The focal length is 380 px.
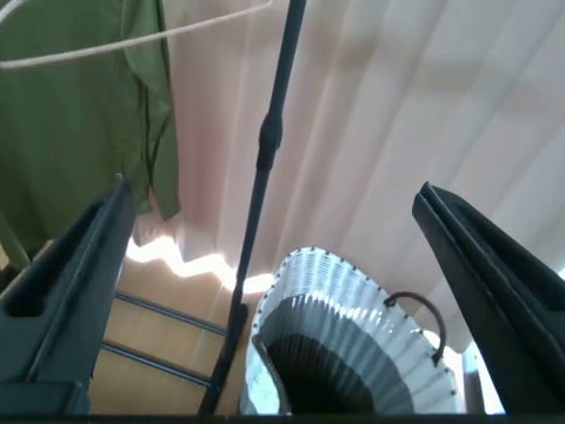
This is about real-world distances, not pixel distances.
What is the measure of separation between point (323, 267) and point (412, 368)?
10.86 inches

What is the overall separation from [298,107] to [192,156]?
337mm

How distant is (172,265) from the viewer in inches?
48.83

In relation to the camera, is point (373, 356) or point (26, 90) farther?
point (373, 356)

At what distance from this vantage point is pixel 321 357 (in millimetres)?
1024

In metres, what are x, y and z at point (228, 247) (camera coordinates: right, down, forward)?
(-0.187, 0.125, 1.321)

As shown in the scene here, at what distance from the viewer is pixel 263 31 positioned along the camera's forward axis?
0.80 meters

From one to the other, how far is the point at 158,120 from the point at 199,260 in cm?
60.9

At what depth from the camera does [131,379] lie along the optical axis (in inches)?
39.49

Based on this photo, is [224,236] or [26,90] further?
[224,236]

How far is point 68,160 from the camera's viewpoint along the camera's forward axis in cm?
70.3

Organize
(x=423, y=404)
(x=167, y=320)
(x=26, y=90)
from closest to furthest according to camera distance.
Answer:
(x=26, y=90) → (x=423, y=404) → (x=167, y=320)

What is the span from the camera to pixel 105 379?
0.98 meters

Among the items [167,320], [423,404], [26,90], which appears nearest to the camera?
[26,90]

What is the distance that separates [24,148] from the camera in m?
0.62

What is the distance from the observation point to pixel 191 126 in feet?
3.28

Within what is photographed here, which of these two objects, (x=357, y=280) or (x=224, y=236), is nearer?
(x=357, y=280)

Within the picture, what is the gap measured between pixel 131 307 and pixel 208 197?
0.41 meters

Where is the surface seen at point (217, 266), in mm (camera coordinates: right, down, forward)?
(-222, 185, 1283)

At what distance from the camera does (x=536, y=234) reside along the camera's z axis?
0.93 metres

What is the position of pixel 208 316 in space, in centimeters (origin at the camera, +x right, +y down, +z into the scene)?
(-22.8, 32.2, 116.6)

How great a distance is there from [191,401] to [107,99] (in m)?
0.79

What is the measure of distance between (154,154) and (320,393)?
74.1 cm
